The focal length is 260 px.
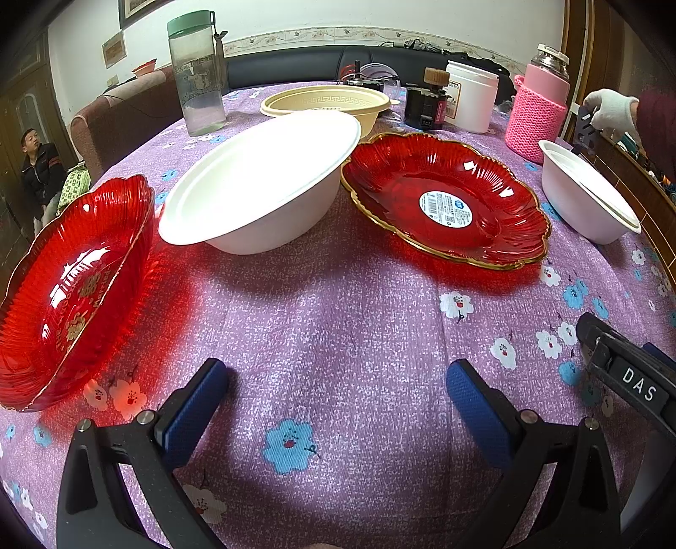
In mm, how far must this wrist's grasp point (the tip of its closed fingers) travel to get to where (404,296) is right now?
47

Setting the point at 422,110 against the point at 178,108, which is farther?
the point at 178,108

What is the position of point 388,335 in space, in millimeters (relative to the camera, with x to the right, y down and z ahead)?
(25, 25, 124)

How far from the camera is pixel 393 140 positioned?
0.664 ft

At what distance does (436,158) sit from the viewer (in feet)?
0.682

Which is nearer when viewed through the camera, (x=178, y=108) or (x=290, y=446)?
(x=290, y=446)

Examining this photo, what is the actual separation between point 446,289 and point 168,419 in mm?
146

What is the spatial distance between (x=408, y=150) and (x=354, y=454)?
232mm

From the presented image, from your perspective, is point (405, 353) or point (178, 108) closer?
point (405, 353)

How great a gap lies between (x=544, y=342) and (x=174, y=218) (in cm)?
23.6

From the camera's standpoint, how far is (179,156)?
263mm

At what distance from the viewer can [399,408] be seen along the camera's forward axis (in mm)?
103

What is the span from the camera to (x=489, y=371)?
0.110 m

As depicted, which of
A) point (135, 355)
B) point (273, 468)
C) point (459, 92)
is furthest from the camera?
point (459, 92)

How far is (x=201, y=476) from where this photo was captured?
7.7 centimetres

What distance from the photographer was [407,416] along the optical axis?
100mm

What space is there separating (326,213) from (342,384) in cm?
11.5

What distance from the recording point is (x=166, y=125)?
1046mm

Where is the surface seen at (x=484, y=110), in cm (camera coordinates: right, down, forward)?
(22.1, -26.1, 27.7)

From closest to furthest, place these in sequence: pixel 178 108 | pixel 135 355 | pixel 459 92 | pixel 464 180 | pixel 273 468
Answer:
pixel 273 468, pixel 135 355, pixel 464 180, pixel 459 92, pixel 178 108

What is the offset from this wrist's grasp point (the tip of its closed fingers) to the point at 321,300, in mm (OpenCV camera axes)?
(-8, -26, 4)

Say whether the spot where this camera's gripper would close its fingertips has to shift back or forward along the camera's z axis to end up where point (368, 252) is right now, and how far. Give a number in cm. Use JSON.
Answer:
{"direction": "forward", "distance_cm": 2.5}

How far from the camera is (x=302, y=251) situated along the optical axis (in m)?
0.155

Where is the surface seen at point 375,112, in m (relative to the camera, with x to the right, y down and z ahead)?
(0.038, -0.169, 0.213)

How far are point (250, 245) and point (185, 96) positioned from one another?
0.337 meters

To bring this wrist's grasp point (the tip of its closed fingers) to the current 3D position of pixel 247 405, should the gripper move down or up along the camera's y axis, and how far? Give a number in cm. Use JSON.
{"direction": "down", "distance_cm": 1.9}

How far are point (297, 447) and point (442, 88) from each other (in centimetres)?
40.3
